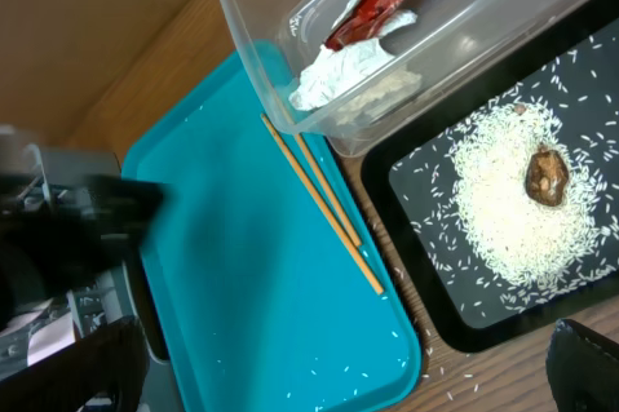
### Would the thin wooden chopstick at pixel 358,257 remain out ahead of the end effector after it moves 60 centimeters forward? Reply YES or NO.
NO

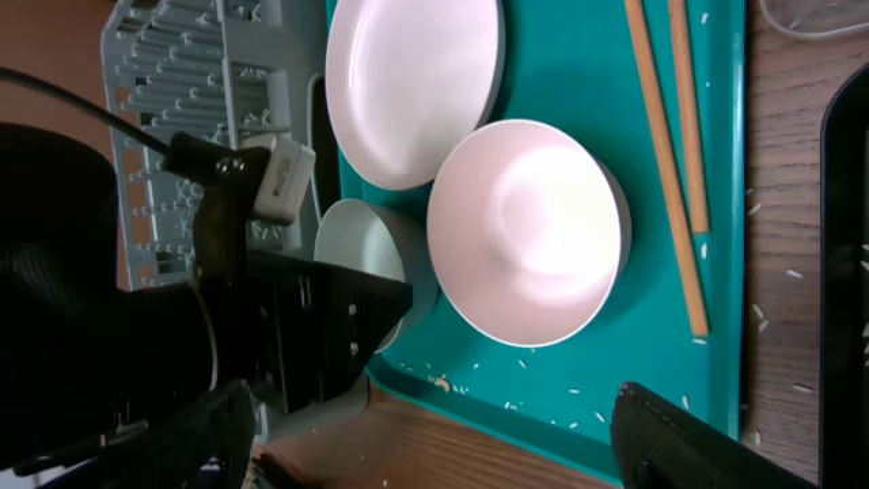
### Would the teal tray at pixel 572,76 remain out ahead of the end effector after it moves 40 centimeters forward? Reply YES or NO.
NO

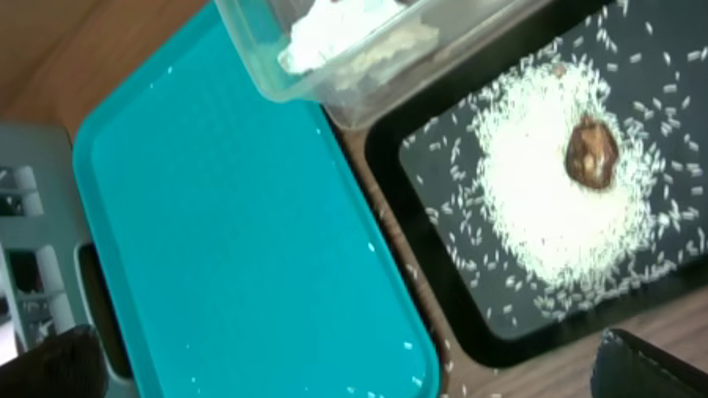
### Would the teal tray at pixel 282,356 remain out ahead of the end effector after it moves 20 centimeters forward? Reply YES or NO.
YES

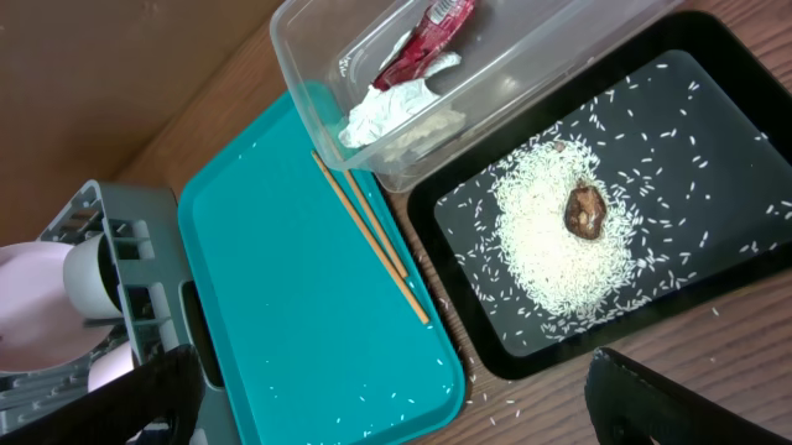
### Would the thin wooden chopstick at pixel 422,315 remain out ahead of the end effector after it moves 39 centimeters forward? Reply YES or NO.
NO

